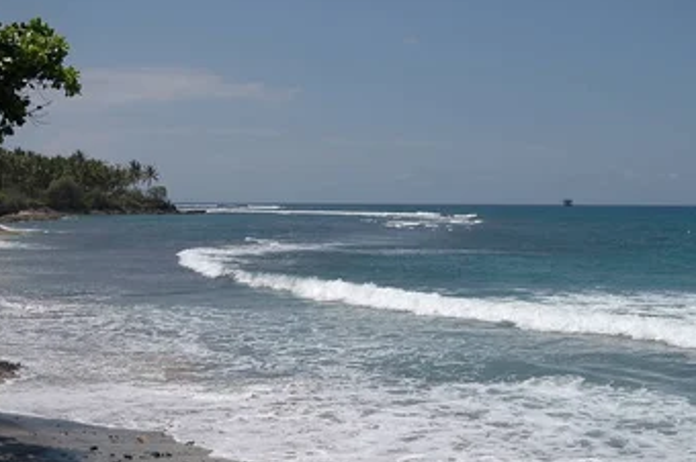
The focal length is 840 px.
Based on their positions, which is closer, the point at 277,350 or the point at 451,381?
the point at 451,381

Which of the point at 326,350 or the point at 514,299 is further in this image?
the point at 514,299

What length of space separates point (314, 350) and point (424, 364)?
2.81m

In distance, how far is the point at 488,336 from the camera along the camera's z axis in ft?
69.1

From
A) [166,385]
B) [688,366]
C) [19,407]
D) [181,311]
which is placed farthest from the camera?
[181,311]

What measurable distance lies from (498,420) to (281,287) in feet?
70.6

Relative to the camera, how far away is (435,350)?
18654 mm

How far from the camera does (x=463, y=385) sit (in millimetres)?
14712

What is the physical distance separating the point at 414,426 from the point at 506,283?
932 inches

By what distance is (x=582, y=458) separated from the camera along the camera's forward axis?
32.9 ft

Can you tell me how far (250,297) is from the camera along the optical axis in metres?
29.5

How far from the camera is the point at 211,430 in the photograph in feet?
37.1

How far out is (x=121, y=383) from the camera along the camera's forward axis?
1429 cm

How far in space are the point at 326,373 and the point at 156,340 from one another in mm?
5243

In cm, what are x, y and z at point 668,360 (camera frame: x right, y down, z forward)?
(696, 282, 1769)

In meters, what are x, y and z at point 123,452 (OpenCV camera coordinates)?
(-2.63, 2.62, 9.89)

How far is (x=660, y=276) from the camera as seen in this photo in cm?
3717

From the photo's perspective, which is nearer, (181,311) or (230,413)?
(230,413)

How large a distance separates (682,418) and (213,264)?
109 ft

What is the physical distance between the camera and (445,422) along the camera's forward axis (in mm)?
11844

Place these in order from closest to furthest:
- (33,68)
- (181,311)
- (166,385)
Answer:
(33,68)
(166,385)
(181,311)

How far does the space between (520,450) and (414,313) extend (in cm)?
1561

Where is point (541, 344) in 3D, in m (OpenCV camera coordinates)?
(4.61, 2.71, 19.60)
